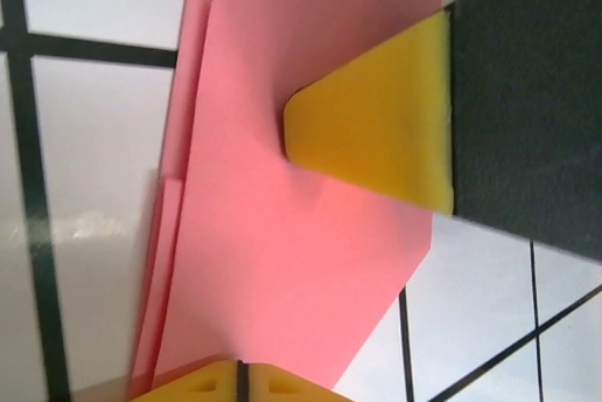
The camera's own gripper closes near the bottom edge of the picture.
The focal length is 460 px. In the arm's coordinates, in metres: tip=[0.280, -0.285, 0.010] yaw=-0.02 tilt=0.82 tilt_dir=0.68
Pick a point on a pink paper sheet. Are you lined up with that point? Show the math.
Pink paper sheet: at (293, 260)
Where the gripper would land, going straight down: (228, 381)
Gap right in the image: about 0.018 m
Gap up in the image: about 0.025 m
Image right, in the arm's axes = (cos(yaw), sin(yaw)) = (cos(-0.02), sin(-0.02)) = (1.000, -0.020)
Image up, in the arm's axes = (-sin(yaw), cos(yaw)) = (0.020, 1.000)
Move = gap right * image right + gap up * image up = 0.018 * (1.000, -0.020) + 0.025 * (0.020, 1.000) = (0.018, 0.025) m
Target = tip + move = (0.280, -0.285) + (0.018, 0.025) = (0.298, -0.260) m
Distance to move = sqrt(0.018^2 + 0.025^2) = 0.031 m
Lined up (within 0.02 m)? 0.031 >= 0.02, so no
